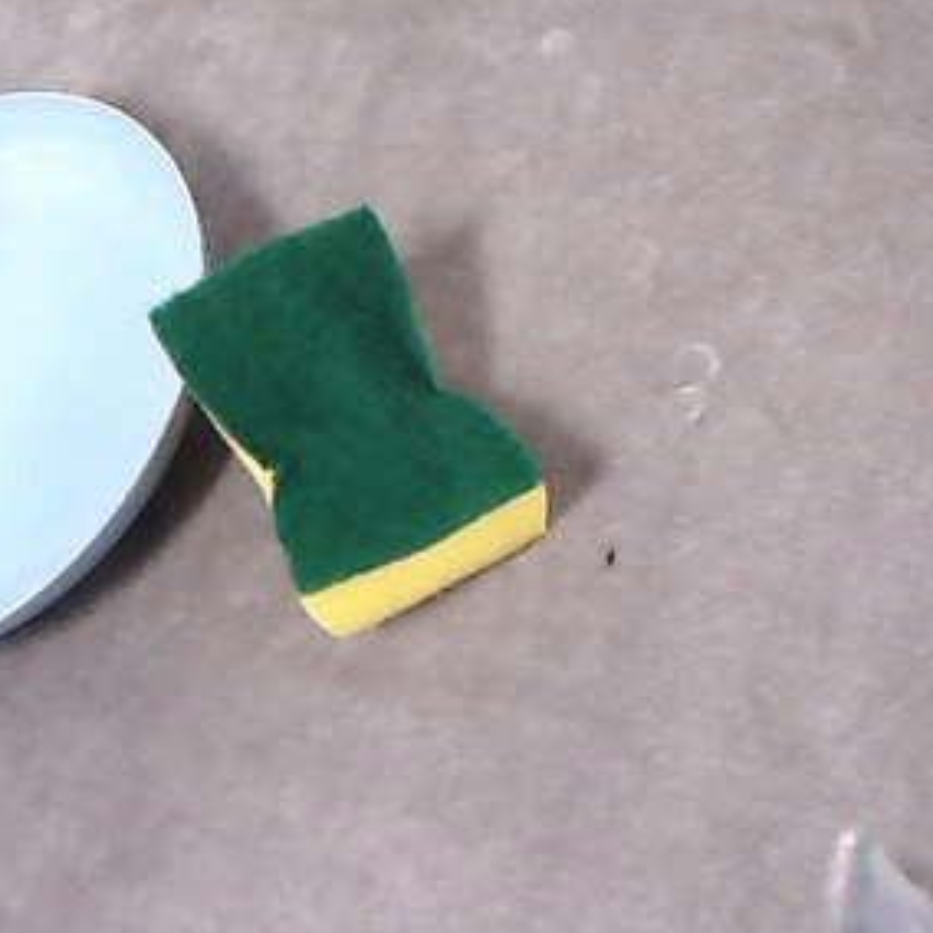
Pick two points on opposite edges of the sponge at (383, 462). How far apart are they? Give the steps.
Actual span ≈ 10.1 cm
Edge pixels: (267, 247), (449, 585)
Span in the image = √((449 − 267)² + (585 − 247)²) = 384 px
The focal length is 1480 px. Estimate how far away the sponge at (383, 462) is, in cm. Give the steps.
Distance from the camera = focal length × actual span / span in the image = 1480 × 10.1 / 384 = 38.9 cm
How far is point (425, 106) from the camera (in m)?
0.45
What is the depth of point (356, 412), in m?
0.38
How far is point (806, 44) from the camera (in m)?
0.40
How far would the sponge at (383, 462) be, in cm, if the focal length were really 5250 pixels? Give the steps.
Distance from the camera = focal length × actual span / span in the image = 5250 × 10.1 / 384 = 138.1 cm
